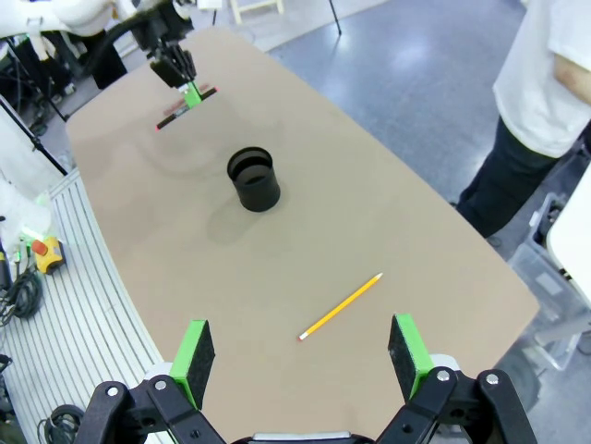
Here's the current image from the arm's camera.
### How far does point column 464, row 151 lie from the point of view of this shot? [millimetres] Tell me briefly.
Somewhere near 1756 millimetres.

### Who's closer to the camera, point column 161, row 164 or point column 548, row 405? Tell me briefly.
Point column 161, row 164, it seems.

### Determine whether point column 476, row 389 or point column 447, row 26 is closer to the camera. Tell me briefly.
Point column 476, row 389, it seems.

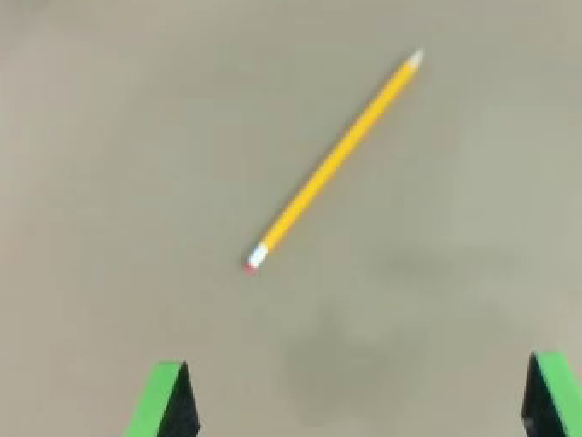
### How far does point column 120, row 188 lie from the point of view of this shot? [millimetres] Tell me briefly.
Somewhere near 332 millimetres.

